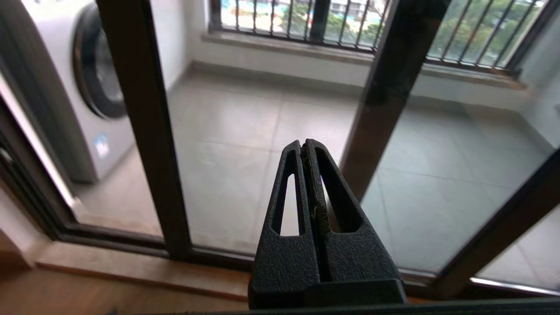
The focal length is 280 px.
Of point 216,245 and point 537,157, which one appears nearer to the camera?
point 537,157

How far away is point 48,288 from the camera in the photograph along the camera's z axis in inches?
34.92

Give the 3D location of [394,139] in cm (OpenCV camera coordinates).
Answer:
(23.3, -4.2, 56.8)

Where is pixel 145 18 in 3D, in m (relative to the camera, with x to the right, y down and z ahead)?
(-0.227, -0.241, 0.468)

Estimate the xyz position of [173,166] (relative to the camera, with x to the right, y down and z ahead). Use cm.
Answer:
(-27.0, 1.5, 70.6)

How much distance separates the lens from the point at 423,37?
427 millimetres

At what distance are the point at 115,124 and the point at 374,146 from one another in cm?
109.7

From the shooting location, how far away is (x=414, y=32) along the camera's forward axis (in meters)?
0.425

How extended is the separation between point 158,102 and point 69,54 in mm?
603

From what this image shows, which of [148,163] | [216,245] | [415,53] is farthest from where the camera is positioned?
[216,245]

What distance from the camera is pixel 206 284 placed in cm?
92.7

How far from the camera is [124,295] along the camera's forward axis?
89.1 cm

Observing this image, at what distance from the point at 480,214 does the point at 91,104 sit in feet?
4.252

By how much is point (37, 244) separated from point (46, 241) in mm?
31

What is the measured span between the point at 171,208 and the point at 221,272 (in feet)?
1.056

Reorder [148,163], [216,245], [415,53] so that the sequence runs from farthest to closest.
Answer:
[216,245], [148,163], [415,53]

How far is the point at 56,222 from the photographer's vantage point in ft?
3.124

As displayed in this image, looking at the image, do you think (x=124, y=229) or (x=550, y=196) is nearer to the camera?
(x=550, y=196)

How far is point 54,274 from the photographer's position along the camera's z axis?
0.921 m

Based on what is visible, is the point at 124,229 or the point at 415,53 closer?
the point at 415,53

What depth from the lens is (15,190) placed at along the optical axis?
0.818 meters

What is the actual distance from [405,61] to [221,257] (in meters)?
0.816

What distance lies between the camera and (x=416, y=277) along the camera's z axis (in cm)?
88.0
